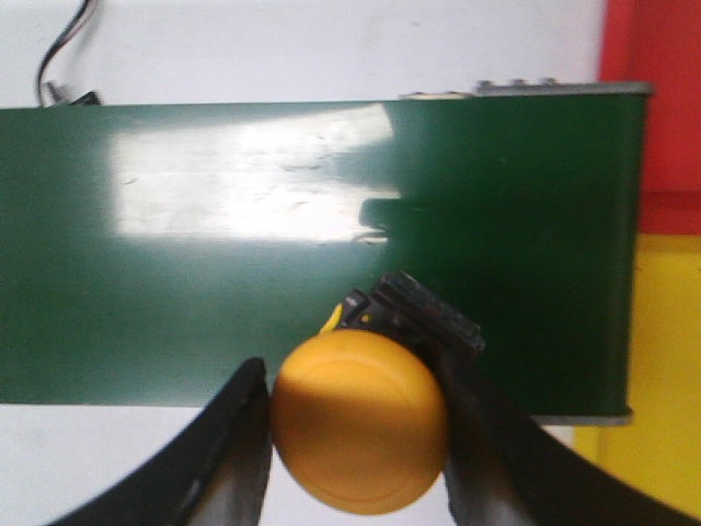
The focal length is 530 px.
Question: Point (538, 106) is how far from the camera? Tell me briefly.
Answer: From where the picture was taken, point (538, 106) is about 23.2 cm away.

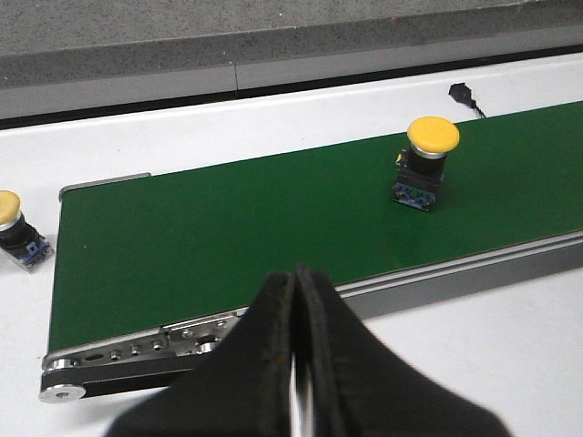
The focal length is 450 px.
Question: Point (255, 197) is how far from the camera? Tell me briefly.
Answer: From where the picture was taken, point (255, 197) is about 39.6 cm away.

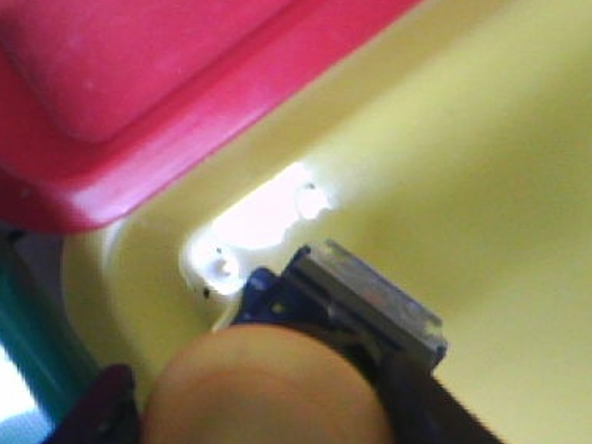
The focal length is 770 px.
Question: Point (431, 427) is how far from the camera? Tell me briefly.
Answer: From where the picture was taken, point (431, 427) is about 9.2 cm away.

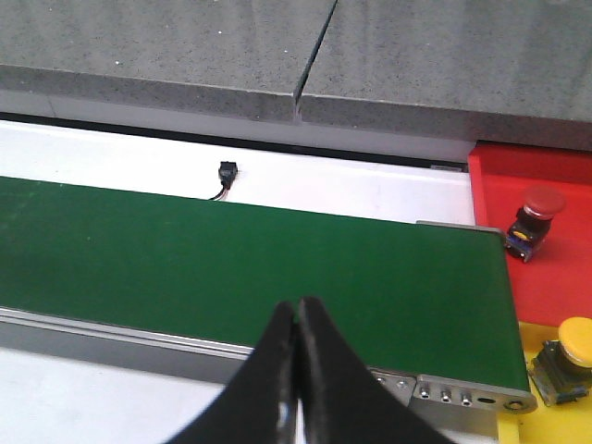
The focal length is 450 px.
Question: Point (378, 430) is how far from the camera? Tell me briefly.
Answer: From where the picture was taken, point (378, 430) is about 6.2 cm away.

